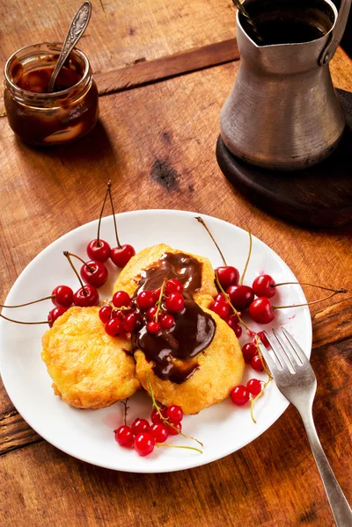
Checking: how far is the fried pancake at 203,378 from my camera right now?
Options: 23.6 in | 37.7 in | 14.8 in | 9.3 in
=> 23.6 in
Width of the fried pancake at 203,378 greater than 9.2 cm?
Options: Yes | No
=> No
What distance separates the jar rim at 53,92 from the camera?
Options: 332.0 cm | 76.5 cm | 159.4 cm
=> 76.5 cm
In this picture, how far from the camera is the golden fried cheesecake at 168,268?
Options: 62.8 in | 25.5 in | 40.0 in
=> 25.5 in
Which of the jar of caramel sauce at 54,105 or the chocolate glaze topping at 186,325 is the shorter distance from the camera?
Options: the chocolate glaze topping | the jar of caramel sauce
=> the chocolate glaze topping
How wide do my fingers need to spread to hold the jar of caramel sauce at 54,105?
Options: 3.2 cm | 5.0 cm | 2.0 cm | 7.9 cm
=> 7.9 cm
